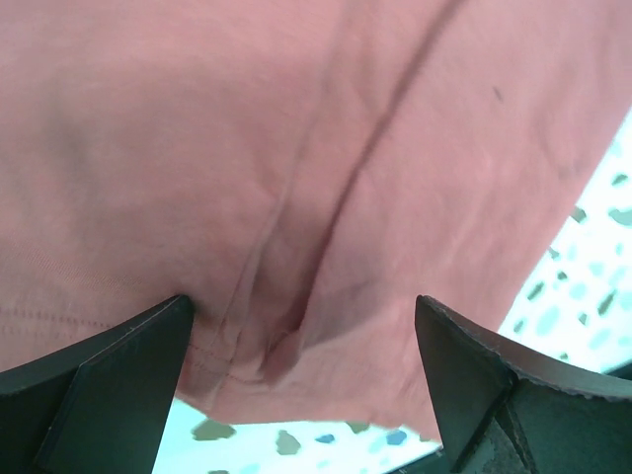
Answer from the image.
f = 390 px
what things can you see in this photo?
pink fabric, a speckled surface, two dark gripper fingers

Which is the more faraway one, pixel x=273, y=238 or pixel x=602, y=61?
Pixel x=602, y=61

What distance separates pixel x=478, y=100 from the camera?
Approx. 0.16 metres

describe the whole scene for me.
a dusty pink piece of fabric with a seam and some folds fills most of the view. it's lying on a pale surface speckled with green and blue patches. two dark gripper fingers reach in from the bottom left and bottom right.

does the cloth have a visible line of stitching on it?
yes, there's a line of stitching near its lower edge.

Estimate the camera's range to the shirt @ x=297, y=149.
Approx. 0.14 metres

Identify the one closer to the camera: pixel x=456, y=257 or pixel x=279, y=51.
Pixel x=279, y=51

